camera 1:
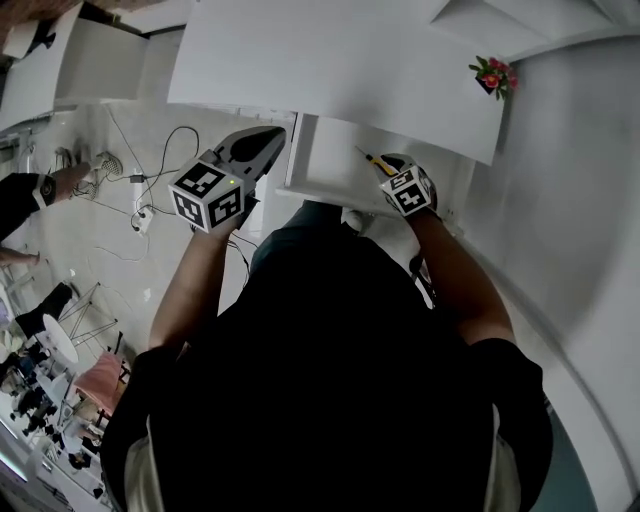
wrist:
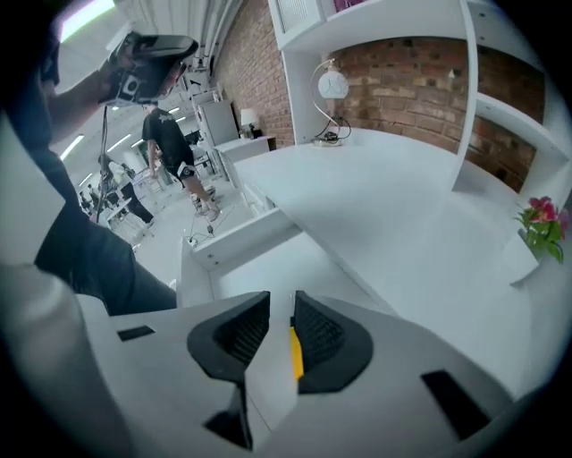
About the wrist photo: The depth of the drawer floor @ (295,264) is 30.6 cm.
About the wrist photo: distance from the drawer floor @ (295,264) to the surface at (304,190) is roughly 16.9 cm
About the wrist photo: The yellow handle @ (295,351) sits 18.3 cm from the camera.
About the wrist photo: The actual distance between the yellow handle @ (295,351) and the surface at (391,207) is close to 30.9 cm.
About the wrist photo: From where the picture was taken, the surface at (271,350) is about 18.8 cm away.
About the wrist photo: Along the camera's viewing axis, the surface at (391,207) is 21.5 cm out.
